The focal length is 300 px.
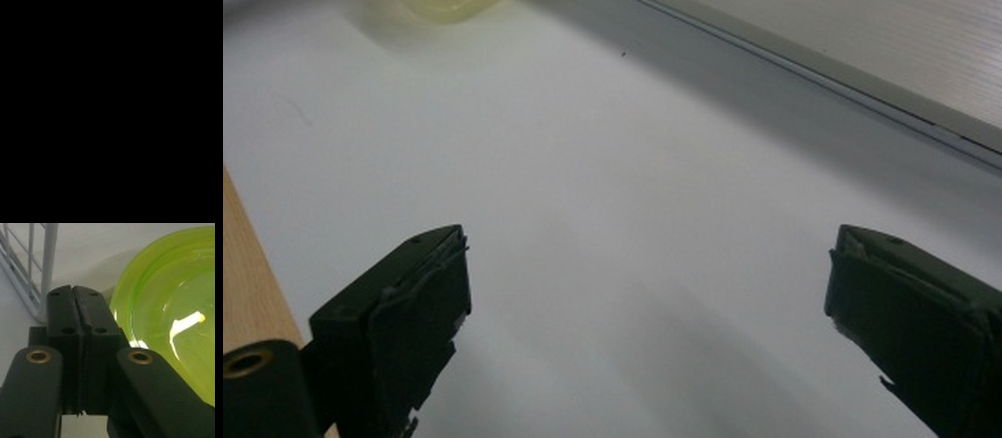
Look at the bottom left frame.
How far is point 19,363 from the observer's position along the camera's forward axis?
7.4 cm

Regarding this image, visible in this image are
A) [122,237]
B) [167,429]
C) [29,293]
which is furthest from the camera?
[122,237]

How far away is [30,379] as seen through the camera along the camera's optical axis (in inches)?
2.70

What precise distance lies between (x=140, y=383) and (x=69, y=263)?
112mm

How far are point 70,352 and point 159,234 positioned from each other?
13.4 centimetres

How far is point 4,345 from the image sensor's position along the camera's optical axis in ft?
0.485

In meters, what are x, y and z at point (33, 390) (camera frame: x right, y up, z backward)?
(-0.017, -0.014, -0.065)

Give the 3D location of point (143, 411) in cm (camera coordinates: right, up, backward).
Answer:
(0.7, -1.7, -6.5)

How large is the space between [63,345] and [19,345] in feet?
0.235

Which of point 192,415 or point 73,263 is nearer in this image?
point 192,415

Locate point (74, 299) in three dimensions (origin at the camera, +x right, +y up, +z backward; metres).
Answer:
(-0.014, 0.013, -0.120)

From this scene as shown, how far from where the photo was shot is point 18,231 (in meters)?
0.172

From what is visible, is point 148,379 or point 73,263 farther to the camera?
point 73,263

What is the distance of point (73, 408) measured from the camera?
3.59 inches

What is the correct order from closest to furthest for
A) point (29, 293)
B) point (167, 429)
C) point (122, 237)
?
point (167, 429) → point (29, 293) → point (122, 237)

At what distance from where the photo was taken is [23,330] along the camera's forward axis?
0.510 feet

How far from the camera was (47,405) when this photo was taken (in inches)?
2.41

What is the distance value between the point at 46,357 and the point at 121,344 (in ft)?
0.074

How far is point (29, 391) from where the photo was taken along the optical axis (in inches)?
2.54

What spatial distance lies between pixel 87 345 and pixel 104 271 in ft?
0.293

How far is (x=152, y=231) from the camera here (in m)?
0.196

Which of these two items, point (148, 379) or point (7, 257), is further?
point (7, 257)

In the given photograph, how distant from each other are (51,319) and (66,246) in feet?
0.296
